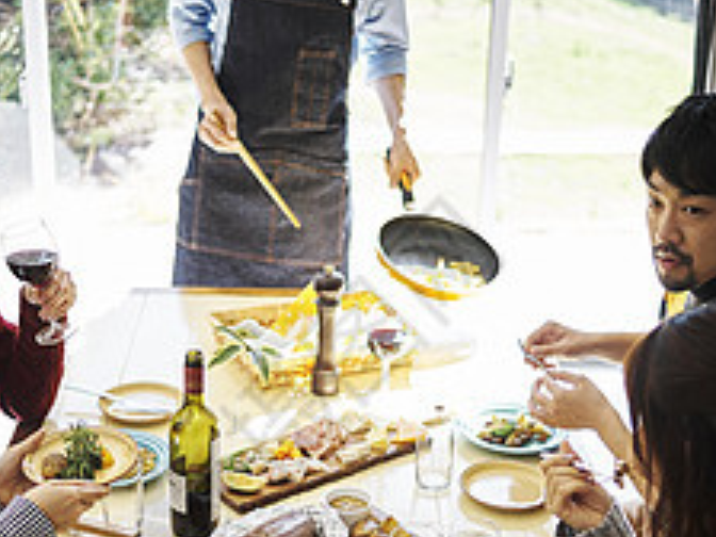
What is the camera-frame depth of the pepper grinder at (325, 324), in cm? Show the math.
Edges: (329, 268), (323, 396)
Real size parallel to the image plane ≈ 23.9 cm
Size in the image = sqrt((329 - 323)^2 + (396 - 268)^2) = 128 px
Focal length ≈ 1310 px
Distance from the camera = focal length * real size / size in the image = 1310 * 23.9 / 128 = 244.6 cm
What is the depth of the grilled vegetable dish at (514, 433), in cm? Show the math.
Edges: (477, 435), (549, 430)
Real size parallel to the image plane ≈ 12.4 cm
Size in the image = sqrt((549 - 477)^2 + (435 - 430)^2) = 72 px
Distance from the camera = focal length * real size / size in the image = 1310 * 12.4 / 72 = 225.6 cm
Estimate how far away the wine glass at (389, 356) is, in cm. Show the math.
Edges: (387, 323), (387, 390)
Real size parallel to the image plane ≈ 12.6 cm
Size in the image = 390 - 323 = 67 px
Distance from the camera = focal length * real size / size in the image = 1310 * 12.6 / 67 = 246.4 cm
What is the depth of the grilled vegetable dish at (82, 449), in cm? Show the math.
Edges: (43, 462), (114, 461)
Real size parallel to the image plane ≈ 11.2 cm
Size in the image = sqrt((114 - 43)^2 + (462 - 461)^2) = 71 px
Distance from the camera = focal length * real size / size in the image = 1310 * 11.2 / 71 = 206.6 cm
